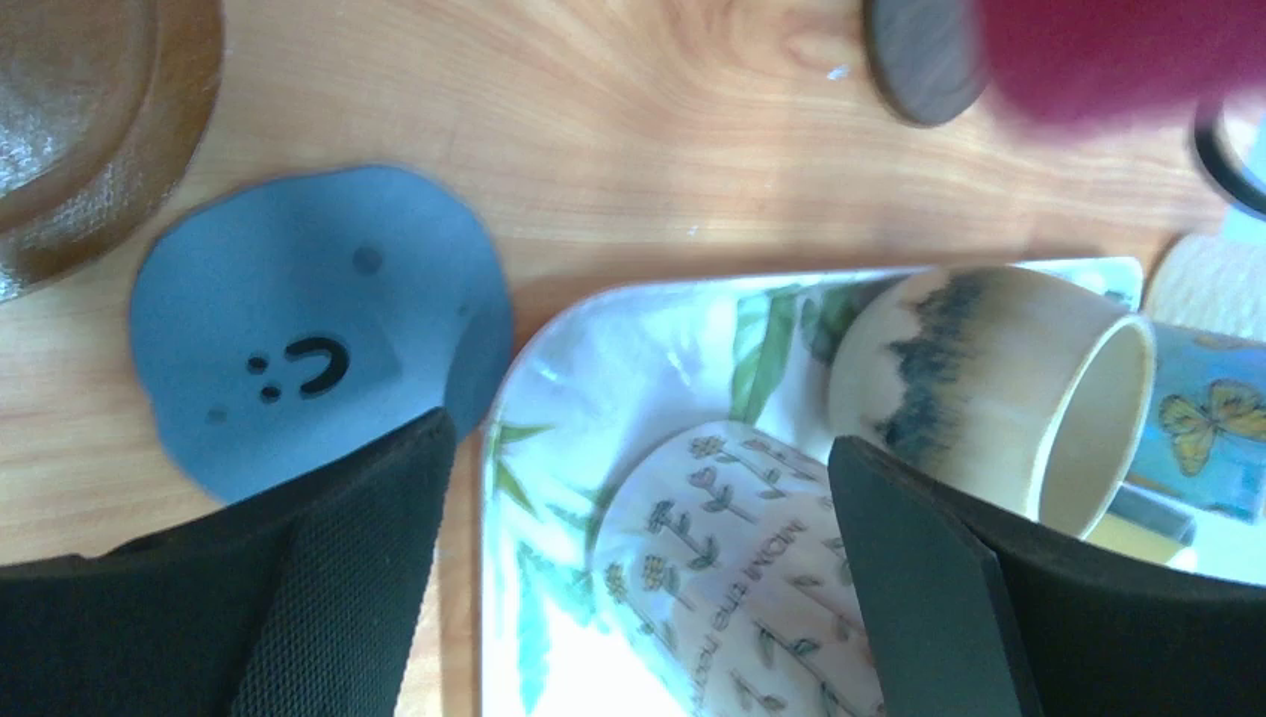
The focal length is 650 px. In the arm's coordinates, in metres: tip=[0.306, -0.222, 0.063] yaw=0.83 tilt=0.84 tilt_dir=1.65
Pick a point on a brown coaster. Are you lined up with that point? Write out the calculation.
Brown coaster: pixel (112, 60)
Where the gripper would land, going straight down: (541, 387)
Error right in the image ≈ -0.084 m
Error up in the image ≈ 0.077 m
Image right, in the arm's axes = (cos(yaw), sin(yaw)) = (cos(0.83), sin(0.83)) = (0.675, 0.738)
Image up, in the arm's axes = (-sin(yaw), cos(yaw)) = (-0.738, 0.675)
Move = error right × image right + error up × image up = -0.084 × (0.675, 0.738) + 0.077 × (-0.738, 0.675) = (-0.114, -0.010) m
Target = tip + move = (0.306, -0.222) + (-0.114, -0.010) = (0.192, -0.232) m
Length of the move = √((-0.114)² + (-0.010)²) = 0.114 m
Lined up (within 0.02 m)? 0.114 ≥ 0.02, so no
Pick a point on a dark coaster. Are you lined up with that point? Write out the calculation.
Dark coaster: pixel (903, 60)
Where the gripper would land, going straight down: (541, 387)
Error right in the image ≈ 0.150 m
Error up in the image ≈ 0.101 m
Image right, in the arm's axes = (cos(yaw), sin(yaw)) = (cos(0.83), sin(0.83)) = (0.675, 0.738)
Image up, in the arm's axes = (-sin(yaw), cos(yaw)) = (-0.738, 0.675)
Move = error right × image right + error up × image up = 0.150 × (0.675, 0.738) + 0.101 × (-0.738, 0.675) = (0.027, 0.179) m
Target = tip + move = (0.306, -0.222) + (0.027, 0.179) = (0.333, -0.043) m
Length of the move = √(0.027² + 0.179²) = 0.181 m
Lined up (within 0.02 m)? 0.181 ≥ 0.02, so no
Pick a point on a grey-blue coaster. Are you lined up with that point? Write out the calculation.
Grey-blue coaster: pixel (323, 321)
Where the gripper would land, going straight down: (541, 387)
Error right in the image ≈ -0.055 m
Error up in the image ≈ 0.026 m
Image right, in the arm's axes = (cos(yaw), sin(yaw)) = (cos(0.83), sin(0.83)) = (0.675, 0.738)
Image up, in the arm's axes = (-sin(yaw), cos(yaw)) = (-0.738, 0.675)
Move = error right × image right + error up × image up = -0.055 × (0.675, 0.738) + 0.026 × (-0.738, 0.675) = (-0.056, -0.023) m
Target = tip + move = (0.306, -0.222) + (-0.056, -0.023) = (0.250, -0.245) m
Length of the move = √((-0.056)² + (-0.023)²) = 0.061 m
Lined up (within 0.02 m)? 0.061 ≥ 0.02, so no
